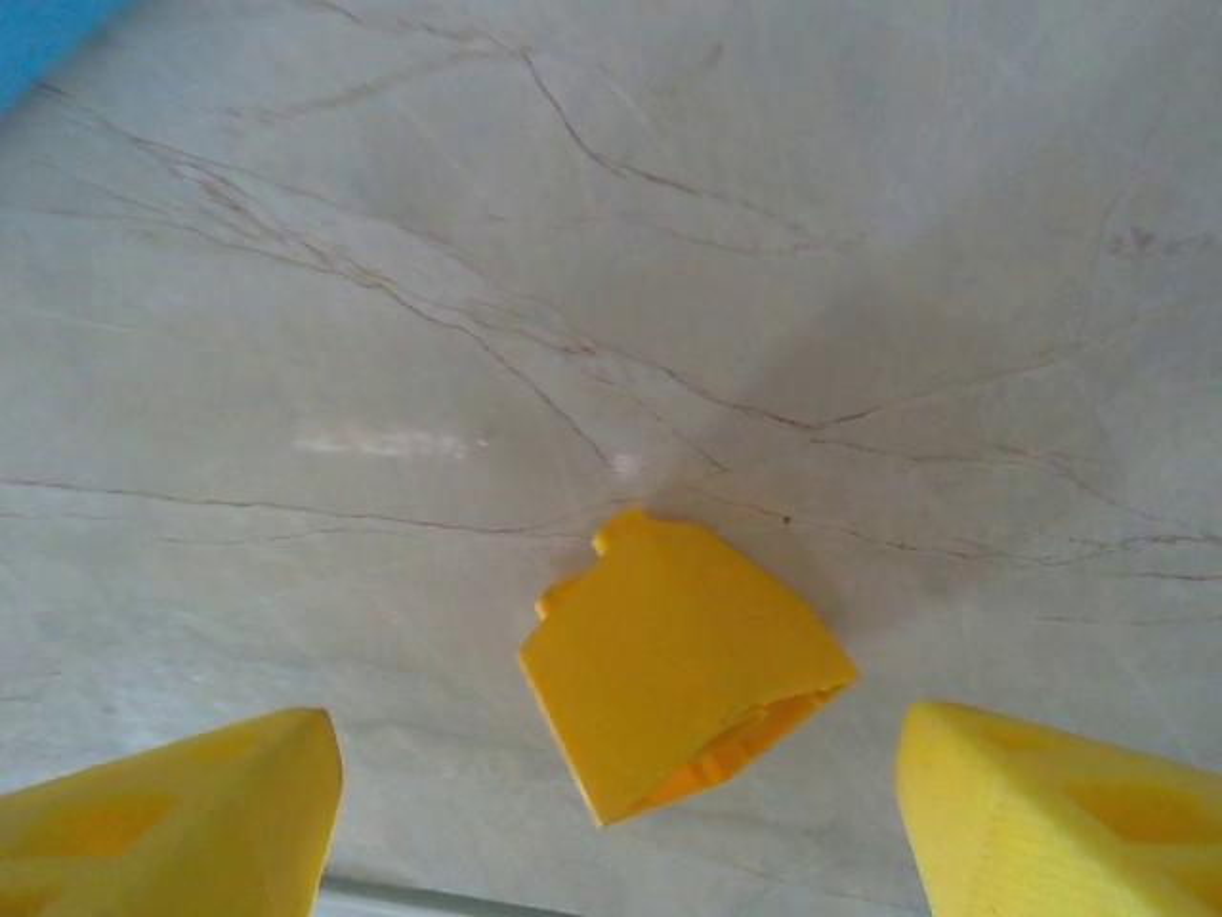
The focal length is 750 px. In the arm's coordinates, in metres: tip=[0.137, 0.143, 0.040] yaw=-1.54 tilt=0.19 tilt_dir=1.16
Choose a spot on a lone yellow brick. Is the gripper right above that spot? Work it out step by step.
Lone yellow brick: pixel (678, 660)
Spot straight below the gripper: (623, 705)
Error right in the image ≈ 0.007 m
Error up in the image ≈ 0.007 m
Image right, in the arm's axes = (cos(yaw), sin(yaw)) = (cos(-1.54), sin(-1.54)) = (0.031, -1.000)
Image up, in the arm's axes = (-sin(yaw), cos(yaw)) = (1.000, 0.031)
Move = error right × image right + error up × image up = 0.007 × (0.031, -1.000) + 0.007 × (1.000, 0.031) = (0.007, -0.007) m
New position = tip + move = (0.137, 0.143) + (0.007, -0.007) = (0.144, 0.136) m
Distance to move = √(0.007² + (-0.007)²) = 0.010 m
Lined up (within 0.02 m)? 0.010 < 0.02, so yes
